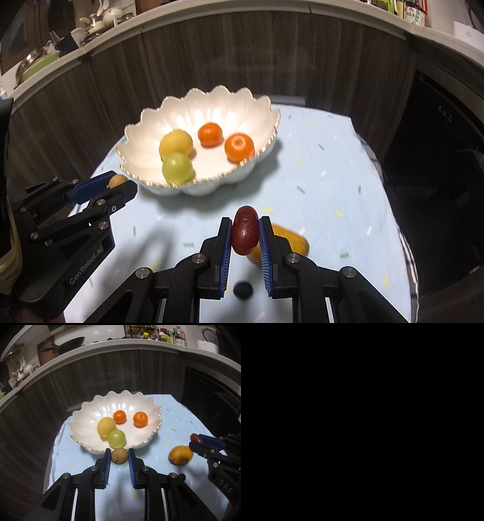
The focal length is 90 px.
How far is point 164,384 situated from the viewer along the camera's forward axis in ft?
2.04

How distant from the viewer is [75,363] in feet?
1.40

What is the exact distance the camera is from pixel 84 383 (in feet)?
1.74

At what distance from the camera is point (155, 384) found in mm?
612

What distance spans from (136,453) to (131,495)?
0.11m

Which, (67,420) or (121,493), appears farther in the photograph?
(67,420)

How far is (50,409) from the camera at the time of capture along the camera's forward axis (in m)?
0.58

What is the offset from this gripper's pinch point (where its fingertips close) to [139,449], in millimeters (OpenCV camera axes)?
(54, 24, 111)

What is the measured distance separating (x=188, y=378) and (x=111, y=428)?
730mm

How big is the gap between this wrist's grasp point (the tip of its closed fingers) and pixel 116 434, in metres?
0.10

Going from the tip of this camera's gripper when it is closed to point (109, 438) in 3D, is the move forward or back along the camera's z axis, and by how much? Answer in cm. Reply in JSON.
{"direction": "forward", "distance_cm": 9.8}

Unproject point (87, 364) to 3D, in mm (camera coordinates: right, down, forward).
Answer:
(-195, -386, 449)

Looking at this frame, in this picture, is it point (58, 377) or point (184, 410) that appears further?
point (58, 377)

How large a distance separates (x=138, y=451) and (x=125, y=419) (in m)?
0.12

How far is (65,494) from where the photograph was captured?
0.04 metres

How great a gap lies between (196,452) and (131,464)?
0.10m

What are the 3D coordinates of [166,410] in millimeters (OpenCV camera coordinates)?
(199, -73, 346)

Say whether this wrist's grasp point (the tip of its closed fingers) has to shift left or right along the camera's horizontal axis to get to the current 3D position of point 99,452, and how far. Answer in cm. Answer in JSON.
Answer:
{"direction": "left", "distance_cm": 4.1}

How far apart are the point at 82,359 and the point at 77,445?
1.644 ft

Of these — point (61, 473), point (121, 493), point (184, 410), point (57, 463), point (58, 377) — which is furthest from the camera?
point (58, 377)

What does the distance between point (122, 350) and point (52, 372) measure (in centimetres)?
47.1

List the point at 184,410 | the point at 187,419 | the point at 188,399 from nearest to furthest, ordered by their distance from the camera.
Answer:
the point at 187,419 → the point at 184,410 → the point at 188,399

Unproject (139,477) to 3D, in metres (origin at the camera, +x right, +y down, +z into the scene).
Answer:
(0.017, 0.041, 0.067)

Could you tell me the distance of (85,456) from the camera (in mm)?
243

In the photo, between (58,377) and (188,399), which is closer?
(58,377)

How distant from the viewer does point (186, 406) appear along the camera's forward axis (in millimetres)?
649

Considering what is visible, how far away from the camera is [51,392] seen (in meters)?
0.50
